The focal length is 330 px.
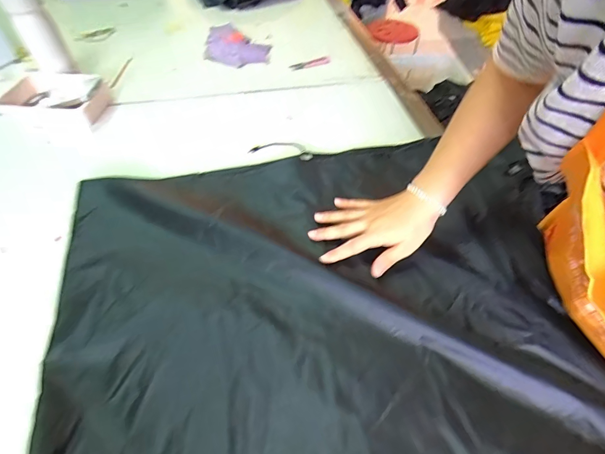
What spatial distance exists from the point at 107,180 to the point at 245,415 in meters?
0.394

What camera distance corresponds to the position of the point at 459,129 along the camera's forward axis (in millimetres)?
413

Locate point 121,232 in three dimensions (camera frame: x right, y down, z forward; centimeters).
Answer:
(-25.0, 0.8, 46.3)

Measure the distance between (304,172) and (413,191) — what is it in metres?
0.193

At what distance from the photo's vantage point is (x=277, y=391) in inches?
13.35

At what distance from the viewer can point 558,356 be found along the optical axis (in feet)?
1.221

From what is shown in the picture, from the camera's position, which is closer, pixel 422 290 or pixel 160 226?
pixel 422 290

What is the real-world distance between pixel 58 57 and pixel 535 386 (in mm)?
928

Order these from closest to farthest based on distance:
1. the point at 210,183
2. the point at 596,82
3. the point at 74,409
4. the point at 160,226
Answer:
the point at 596,82 < the point at 74,409 < the point at 160,226 < the point at 210,183

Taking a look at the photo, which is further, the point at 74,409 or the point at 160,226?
the point at 160,226

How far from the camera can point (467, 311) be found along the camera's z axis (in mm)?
405

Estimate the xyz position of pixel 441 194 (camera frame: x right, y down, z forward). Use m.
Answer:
(0.172, -0.041, 0.414)

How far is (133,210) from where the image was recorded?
47.9cm

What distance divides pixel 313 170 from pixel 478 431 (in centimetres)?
40.5

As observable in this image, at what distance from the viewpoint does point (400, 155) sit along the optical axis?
58.6cm

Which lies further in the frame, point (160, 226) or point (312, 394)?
point (160, 226)

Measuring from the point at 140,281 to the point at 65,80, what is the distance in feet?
1.769

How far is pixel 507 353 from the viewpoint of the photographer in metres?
0.381

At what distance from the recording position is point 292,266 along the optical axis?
0.429 metres

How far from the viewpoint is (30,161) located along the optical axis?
649mm

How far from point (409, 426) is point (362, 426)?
47 millimetres

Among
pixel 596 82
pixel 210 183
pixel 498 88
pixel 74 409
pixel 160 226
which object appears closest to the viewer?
pixel 596 82

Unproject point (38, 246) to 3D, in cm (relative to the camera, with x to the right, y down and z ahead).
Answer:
(-37.1, 2.7, 46.9)
